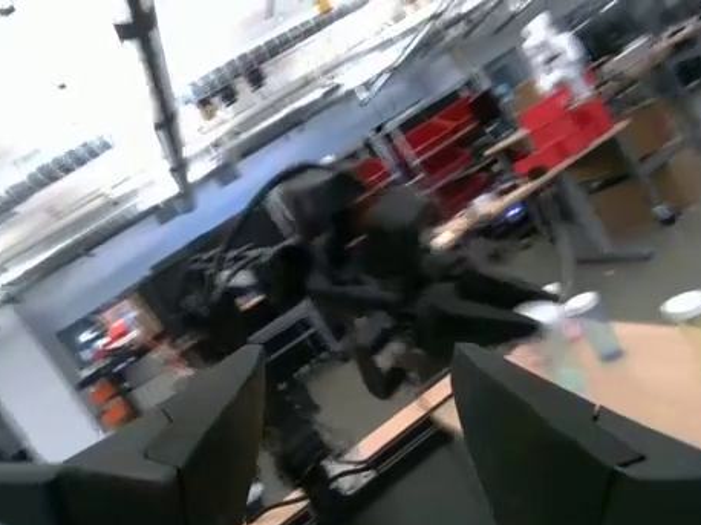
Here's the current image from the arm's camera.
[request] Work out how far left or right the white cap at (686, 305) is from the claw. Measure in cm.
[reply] right by 25.8cm
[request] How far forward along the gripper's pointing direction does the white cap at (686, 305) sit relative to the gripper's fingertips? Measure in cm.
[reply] 22.6cm
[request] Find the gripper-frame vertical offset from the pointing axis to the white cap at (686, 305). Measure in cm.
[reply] down by 8.5cm
